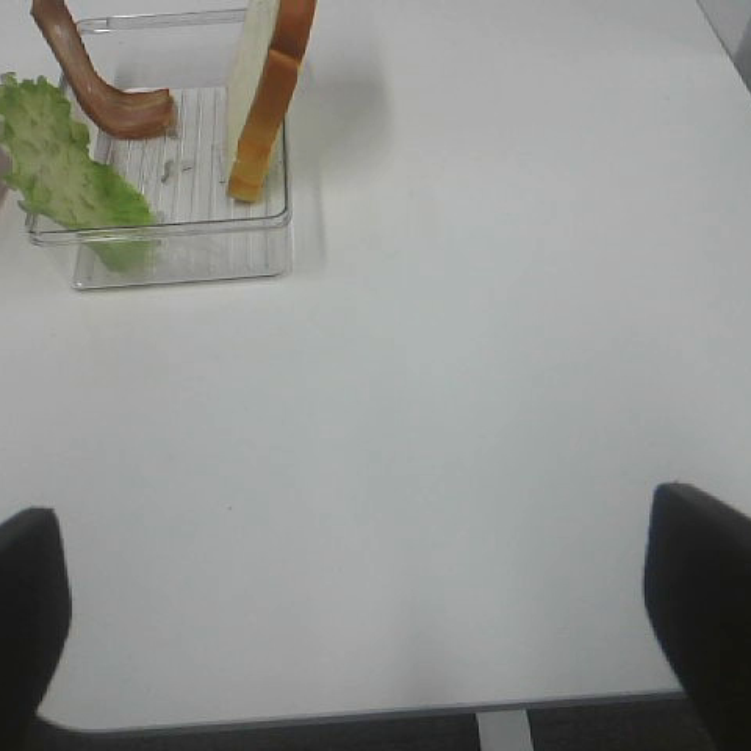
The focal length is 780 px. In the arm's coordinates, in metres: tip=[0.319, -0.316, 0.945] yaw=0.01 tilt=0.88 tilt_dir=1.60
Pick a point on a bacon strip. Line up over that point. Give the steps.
Bacon strip: pixel (122, 113)
Where the gripper would land: (347, 695)
Error right in the image ≈ -0.136 m
Error up in the image ≈ 0.336 m
Image right, in the arm's axes = (cos(yaw), sin(yaw)) = (cos(0.01), sin(0.01)) = (1.000, 0.010)
Image up, in the arm's axes = (-sin(yaw), cos(yaw)) = (-0.010, 1.000)
Move = error right * image right + error up * image up = -0.136 * (1.000, 0.010) + 0.336 * (-0.010, 1.000) = (-0.139, 0.335) m
Target = tip + move = (0.319, -0.316) + (-0.139, 0.335) = (0.180, 0.019) m
Distance to move = sqrt((-0.139)^2 + 0.335^2) = 0.363 m
Lined up to begin with (within 0.02 m)? 0.363 >= 0.02, so no
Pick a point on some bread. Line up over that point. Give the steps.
Bread: pixel (276, 24)
Where the gripper would land: (347, 695)
Error right in the image ≈ -0.030 m
Error up in the image ≈ 0.285 m
Image right, in the arm's axes = (cos(yaw), sin(yaw)) = (cos(0.01), sin(0.01)) = (1.000, 0.010)
Image up, in the arm's axes = (-sin(yaw), cos(yaw)) = (-0.010, 1.000)
Move = error right * image right + error up * image up = -0.030 * (1.000, 0.010) + 0.285 * (-0.010, 1.000) = (-0.033, 0.285) m
Target = tip + move = (0.319, -0.316) + (-0.033, 0.285) = (0.286, -0.031) m
Distance to move = sqrt((-0.033)^2 + 0.285^2) = 0.287 m
Lined up to begin with (within 0.02 m)? 0.287 >= 0.02, so no
